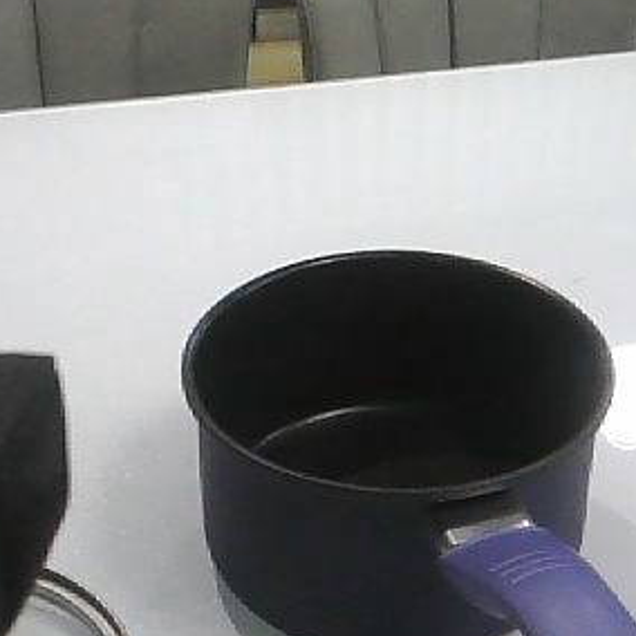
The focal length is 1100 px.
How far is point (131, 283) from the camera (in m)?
0.656
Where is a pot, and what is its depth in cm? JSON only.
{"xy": [401, 406], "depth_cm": 53.2}
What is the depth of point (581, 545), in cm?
46.3
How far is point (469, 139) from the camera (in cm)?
87.3
